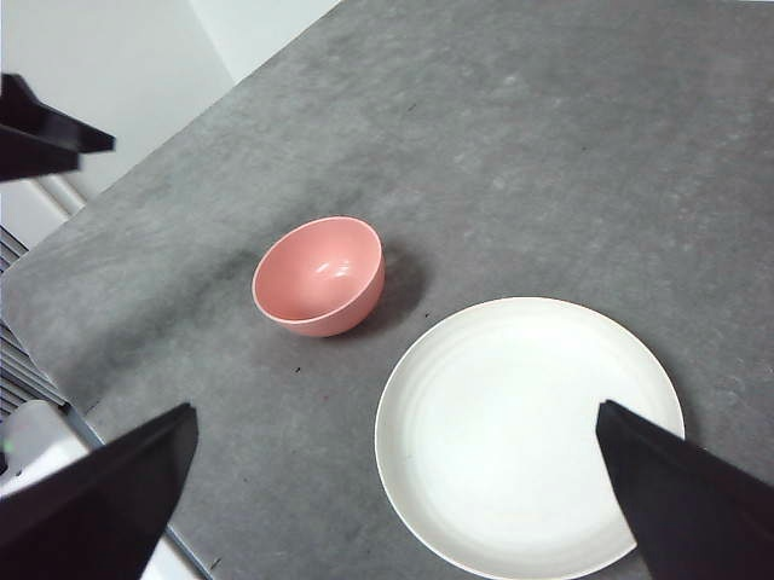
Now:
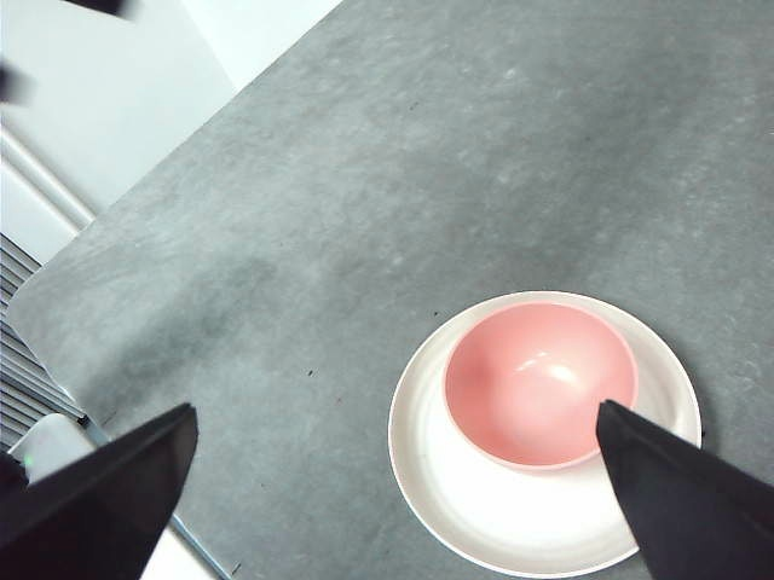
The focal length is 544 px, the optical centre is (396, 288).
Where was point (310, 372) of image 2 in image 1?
[298, 369]
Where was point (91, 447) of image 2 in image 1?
[73, 436]
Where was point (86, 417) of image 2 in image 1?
[68, 404]
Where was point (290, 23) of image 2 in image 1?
[292, 18]
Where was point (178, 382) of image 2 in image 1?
[163, 373]
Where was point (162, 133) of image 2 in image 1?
[157, 121]
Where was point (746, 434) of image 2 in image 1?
[728, 447]
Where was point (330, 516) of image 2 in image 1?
[312, 514]
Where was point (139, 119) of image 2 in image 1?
[134, 106]
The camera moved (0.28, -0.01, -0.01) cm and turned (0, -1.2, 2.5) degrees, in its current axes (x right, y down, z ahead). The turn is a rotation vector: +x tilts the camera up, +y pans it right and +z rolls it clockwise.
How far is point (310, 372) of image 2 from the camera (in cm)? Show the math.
Same point in image 1: (298, 369)
Lens distortion: small
Without the rotation = (298, 369) rotated by (0, 1.2, -2.5) degrees = (313, 373)
Disparity in x = 313 − 310 = 3 px, too small to triangulate
Depth by eye ≈ 48.3 cm
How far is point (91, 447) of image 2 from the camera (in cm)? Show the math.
Same point in image 1: (73, 436)
Lens distortion: small
Without the rotation = (73, 436) rotated by (0, 1.2, -2.5) degrees = (95, 448)
Disparity in x = 95 − 91 = 4 px, too small to triangulate
Depth by eye ≈ 51.6 cm
